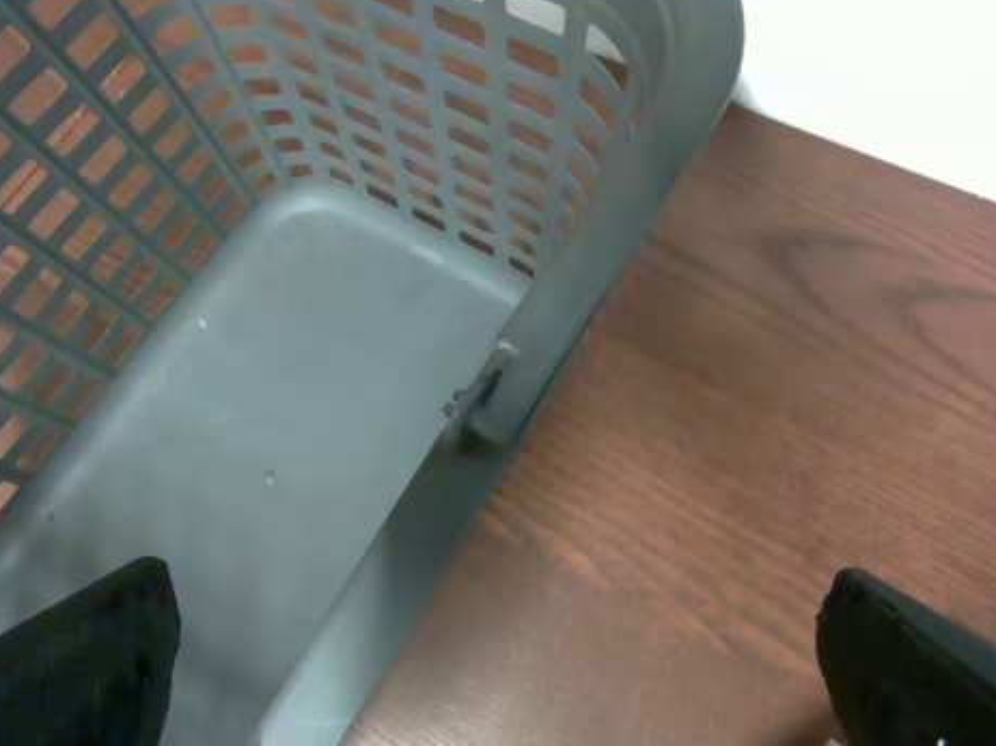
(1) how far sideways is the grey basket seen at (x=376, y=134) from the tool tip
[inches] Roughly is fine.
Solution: 3 in to the left, approximately.
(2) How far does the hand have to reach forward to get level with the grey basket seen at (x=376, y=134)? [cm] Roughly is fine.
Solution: 33 cm more.
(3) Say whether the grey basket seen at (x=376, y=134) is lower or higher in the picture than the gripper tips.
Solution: The grey basket seen at (x=376, y=134) is higher in the picture.
